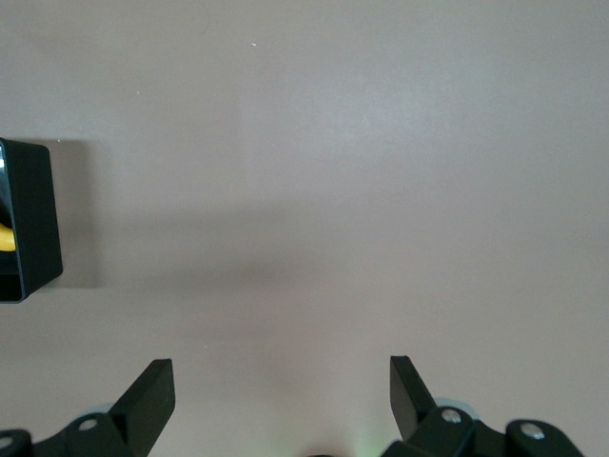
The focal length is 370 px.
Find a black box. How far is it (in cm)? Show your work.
Position in the image: (29, 213)
Edge pixels: (31, 144), (31, 292)
Size in the image = 292 - 144 = 148 px
Physical size ≈ 22.5 cm
Depth = focal length * physical size / size in the image = 370 * 22.5 / 148 = 56.2 cm
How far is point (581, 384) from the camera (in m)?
0.659
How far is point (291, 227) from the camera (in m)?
0.620
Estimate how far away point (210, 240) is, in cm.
62.8
